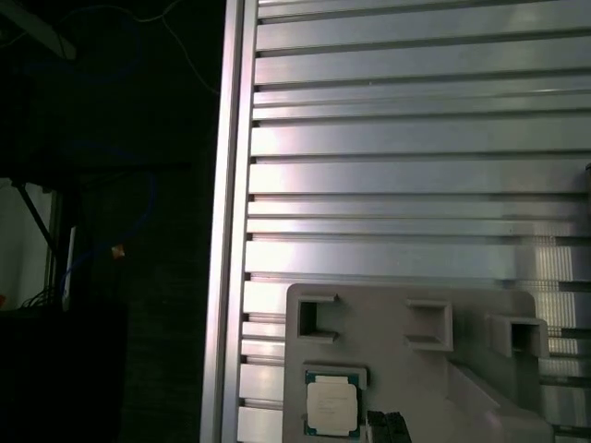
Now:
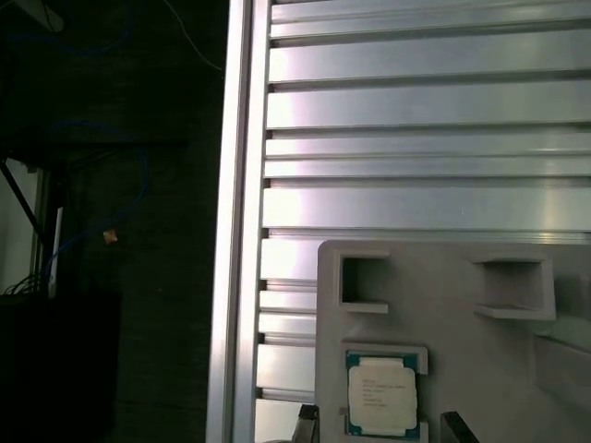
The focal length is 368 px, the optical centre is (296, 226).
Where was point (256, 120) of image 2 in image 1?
[240, 186]
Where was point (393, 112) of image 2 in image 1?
[349, 182]
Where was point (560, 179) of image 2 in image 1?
[481, 236]
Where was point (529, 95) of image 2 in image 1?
[457, 169]
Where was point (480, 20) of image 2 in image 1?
[418, 110]
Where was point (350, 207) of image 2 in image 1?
[314, 257]
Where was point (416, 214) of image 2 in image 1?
[365, 263]
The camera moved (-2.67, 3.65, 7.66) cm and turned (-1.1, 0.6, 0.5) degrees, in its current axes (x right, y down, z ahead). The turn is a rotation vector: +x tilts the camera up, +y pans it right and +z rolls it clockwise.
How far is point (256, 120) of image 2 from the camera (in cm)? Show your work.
Same point in image 1: (240, 186)
Lens distortion: small
Without the rotation = (240, 186) rotated by (1.1, -0.6, -0.5) degrees = (236, 179)
Parallax in y = 179 - 120 = 59 px
Pixels from centre = 179 - 226 = -47 px
Depth = (focal length * move down - pixels from centre * move ahead) / parallax = (368 * 3.65 - (-47) * 7.66) / 59 = (1343.2 - (-360.02)) / 59 = 1703.22 / 59 = 28.9 cm
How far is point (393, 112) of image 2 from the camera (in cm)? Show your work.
Same point in image 1: (349, 182)
Lens distortion: small
Without the rotation = (349, 182) rotated by (1.1, -0.6, -0.5) degrees = (345, 174)
Parallax in y = 174 - 112 = 62 px
Pixels from centre = 174 - 226 = -52 px
Depth = (focal length * move down - pixels from centre * move ahead) / parallax = (368 * 3.65 - (-52) * 7.66) / 62 = (1343.2 - (-398.32)) / 62 = 1741.52 / 62 = 28.1 cm
